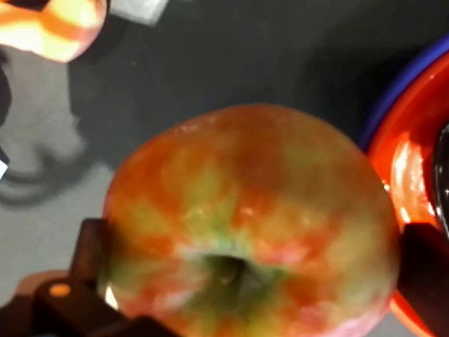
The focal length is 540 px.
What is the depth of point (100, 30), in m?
0.24
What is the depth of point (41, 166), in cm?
27.0
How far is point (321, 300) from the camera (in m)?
0.14
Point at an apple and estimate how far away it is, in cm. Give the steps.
Position in the image: (249, 215)
Endpoints: (110, 237), (398, 230)
Size in pixels = sqrt((398 - 110)**2 + (237 - 230)**2) = 288 px
Real size ~ 7.6 cm
Distance = focal length * real size / size in pixels = 540 * 7.6 / 288 = 14.2 cm
